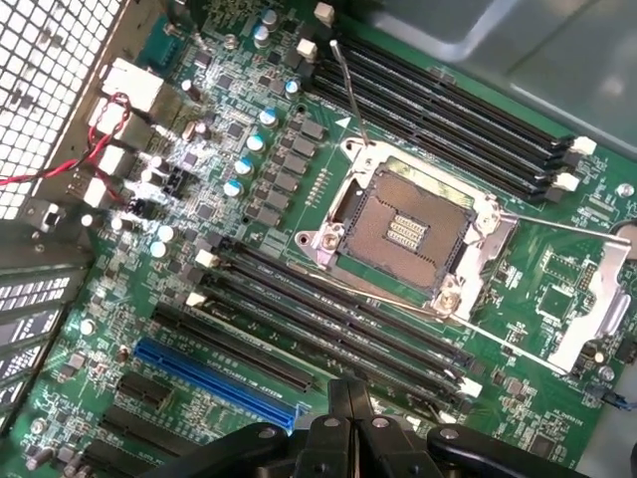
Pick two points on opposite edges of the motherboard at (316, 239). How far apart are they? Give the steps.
Physical span ≈ 25.4 cm
Opposite edges: (89, 239), (629, 239)
Span in pixels = 629 - 89 = 540 px
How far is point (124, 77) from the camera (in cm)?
17.9
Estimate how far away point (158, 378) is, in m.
0.21
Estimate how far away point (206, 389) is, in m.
0.20
